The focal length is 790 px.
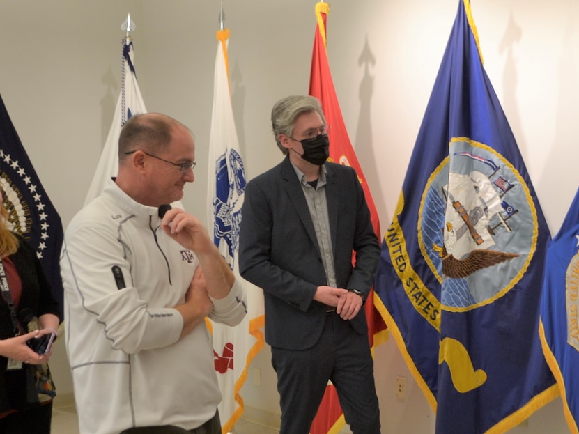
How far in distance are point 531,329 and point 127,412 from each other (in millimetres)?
1811

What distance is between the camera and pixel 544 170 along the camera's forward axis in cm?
333

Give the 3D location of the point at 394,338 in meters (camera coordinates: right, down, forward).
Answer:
(0.48, 0.55, 3.54)

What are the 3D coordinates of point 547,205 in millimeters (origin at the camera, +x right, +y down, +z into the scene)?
(1114, -51, 3321)

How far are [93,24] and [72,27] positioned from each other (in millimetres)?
153

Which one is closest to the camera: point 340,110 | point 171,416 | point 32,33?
point 171,416

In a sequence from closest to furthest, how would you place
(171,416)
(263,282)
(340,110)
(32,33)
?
(171,416)
(263,282)
(340,110)
(32,33)

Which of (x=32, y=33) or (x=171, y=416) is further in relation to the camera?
(x=32, y=33)

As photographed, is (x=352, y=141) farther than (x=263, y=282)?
Yes

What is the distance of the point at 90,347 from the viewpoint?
1843 millimetres

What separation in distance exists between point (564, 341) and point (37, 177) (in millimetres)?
3351

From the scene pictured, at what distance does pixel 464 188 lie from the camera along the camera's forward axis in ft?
10.5

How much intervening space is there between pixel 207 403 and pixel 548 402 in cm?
173

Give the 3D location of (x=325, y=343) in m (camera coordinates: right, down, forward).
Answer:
(0.14, 0.48, 3.01)

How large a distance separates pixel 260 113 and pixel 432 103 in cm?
166

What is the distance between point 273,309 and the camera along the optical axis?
10.2 feet

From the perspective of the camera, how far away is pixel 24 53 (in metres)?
5.38

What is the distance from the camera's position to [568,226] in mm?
2860

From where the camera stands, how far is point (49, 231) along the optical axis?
4985 millimetres

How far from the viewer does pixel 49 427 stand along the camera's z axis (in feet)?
8.96

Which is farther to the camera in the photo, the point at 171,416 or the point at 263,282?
the point at 263,282

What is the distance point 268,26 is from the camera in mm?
4779

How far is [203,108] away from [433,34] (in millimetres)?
1958
